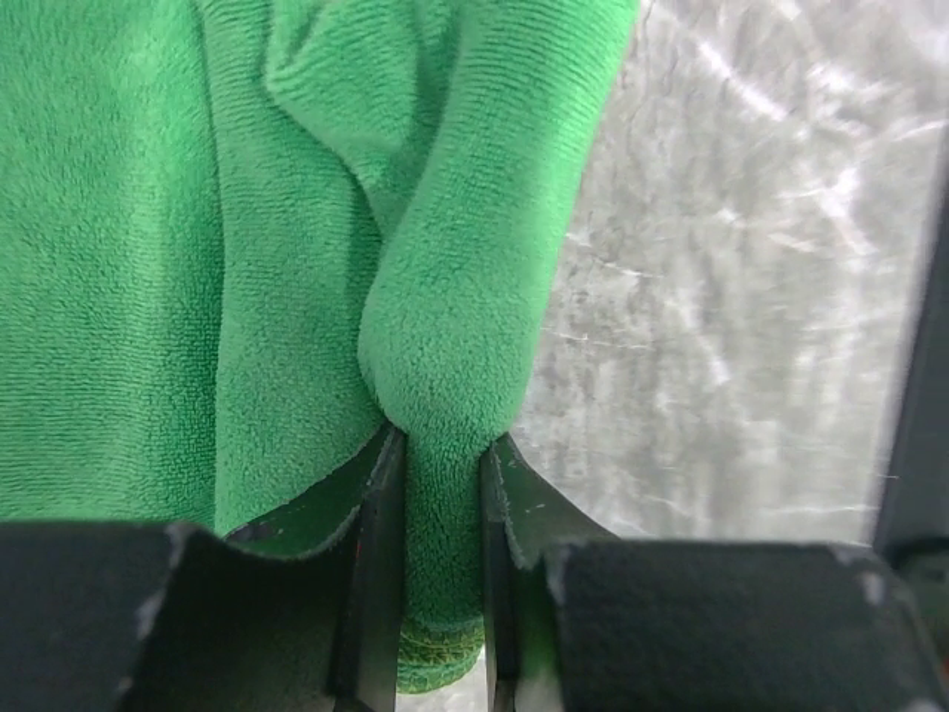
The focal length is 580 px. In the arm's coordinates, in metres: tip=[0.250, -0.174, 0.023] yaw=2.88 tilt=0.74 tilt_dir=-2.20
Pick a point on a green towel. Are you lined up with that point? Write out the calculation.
Green towel: at (285, 214)
Spot straight below the gripper: (435, 412)
Error right in the picture ≈ -0.037 m
Error up in the picture ≈ 0.052 m
Picture right, in the arm's axes = (cos(yaw), sin(yaw)) = (cos(2.88), sin(2.88)) = (-0.966, 0.259)
Picture up, in the arm's axes = (-sin(yaw), cos(yaw)) = (-0.259, -0.966)
Move = error right * picture right + error up * picture up = -0.037 * (-0.966, 0.259) + 0.052 * (-0.259, -0.966) = (0.022, -0.060) m
Target = tip + move = (0.250, -0.174) + (0.022, -0.060) = (0.272, -0.234) m
Length of the move = sqrt(0.022^2 + (-0.060)^2) = 0.064 m
Lined up (within 0.02 m)? 0.064 >= 0.02, so no
